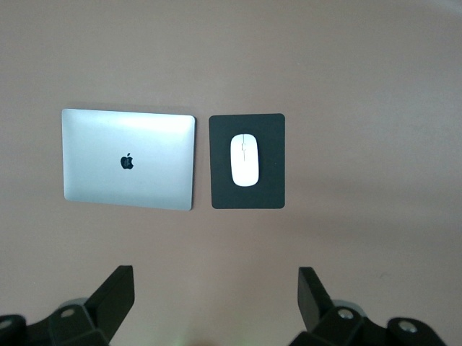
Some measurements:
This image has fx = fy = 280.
Q: Regardless of apparent size in the photo, which is smaller, the white mouse or the laptop?
A: the white mouse
Q: Relative to the laptop, tell me if the white mouse is right or left in the image.
A: right
